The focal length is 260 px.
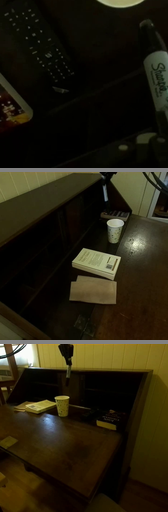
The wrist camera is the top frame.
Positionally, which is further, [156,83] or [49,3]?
[49,3]

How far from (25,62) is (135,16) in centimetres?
19.7

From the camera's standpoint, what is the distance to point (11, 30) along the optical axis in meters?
0.411

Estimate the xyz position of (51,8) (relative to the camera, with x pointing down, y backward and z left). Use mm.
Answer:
(-113, -420, 47)

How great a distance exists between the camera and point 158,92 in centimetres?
18.2

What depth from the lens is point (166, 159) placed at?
0.099 metres

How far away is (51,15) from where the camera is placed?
16.77 inches

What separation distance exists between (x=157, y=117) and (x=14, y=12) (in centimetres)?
30.4

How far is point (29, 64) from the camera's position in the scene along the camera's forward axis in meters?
0.472

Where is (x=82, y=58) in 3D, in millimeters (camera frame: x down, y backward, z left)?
(-44, -460, 1)

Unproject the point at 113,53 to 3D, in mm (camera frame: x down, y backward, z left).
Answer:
(-53, -453, -51)

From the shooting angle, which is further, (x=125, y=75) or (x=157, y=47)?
(x=125, y=75)

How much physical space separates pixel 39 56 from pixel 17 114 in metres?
0.121

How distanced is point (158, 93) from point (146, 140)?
55mm

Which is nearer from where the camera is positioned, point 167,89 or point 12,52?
point 167,89

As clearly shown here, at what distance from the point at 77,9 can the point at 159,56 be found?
24.3 cm

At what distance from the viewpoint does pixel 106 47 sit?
1.471 feet

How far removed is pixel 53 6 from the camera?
0.418m

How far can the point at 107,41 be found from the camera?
0.442m

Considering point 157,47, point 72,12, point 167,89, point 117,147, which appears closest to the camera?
point 117,147

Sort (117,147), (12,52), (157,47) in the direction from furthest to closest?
(12,52), (157,47), (117,147)

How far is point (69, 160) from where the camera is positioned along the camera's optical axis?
404 mm

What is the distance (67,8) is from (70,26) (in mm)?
28
